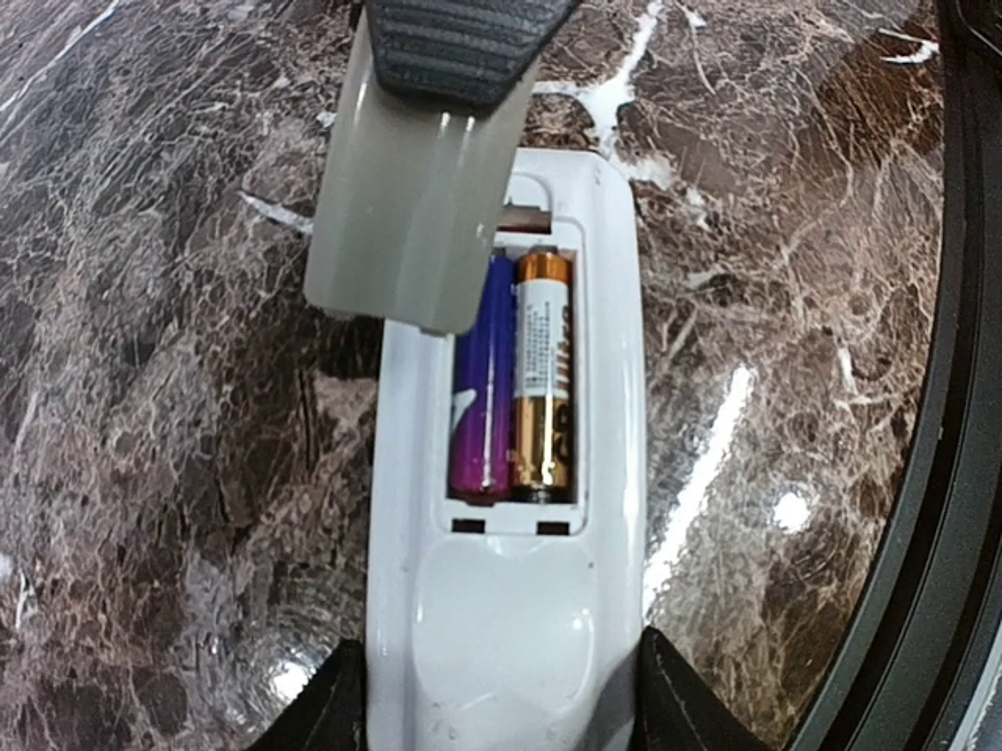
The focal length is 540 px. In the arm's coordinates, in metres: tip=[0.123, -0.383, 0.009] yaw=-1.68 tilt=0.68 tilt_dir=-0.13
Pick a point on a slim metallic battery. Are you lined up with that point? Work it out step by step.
Slim metallic battery: pixel (486, 351)
Where the gripper would land, going straight down: (500, 662)
Error right in the picture ≈ -0.002 m
Error up in the picture ≈ 0.057 m
Picture right, in the arm's axes = (cos(yaw), sin(yaw)) = (cos(-1.68), sin(-1.68)) = (-0.109, -0.994)
Picture up, in the arm's axes = (-sin(yaw), cos(yaw)) = (0.994, -0.109)
Move = error right × picture right + error up × picture up = -0.002 × (-0.109, -0.994) + 0.057 × (0.994, -0.109) = (0.057, -0.004) m
New position = tip + move = (0.123, -0.383) + (0.057, -0.004) = (0.180, -0.387) m
Length of the move = √(0.057² + (-0.004)²) = 0.057 m
Lined up (within 0.02 m)? 0.057 ≥ 0.02, so no
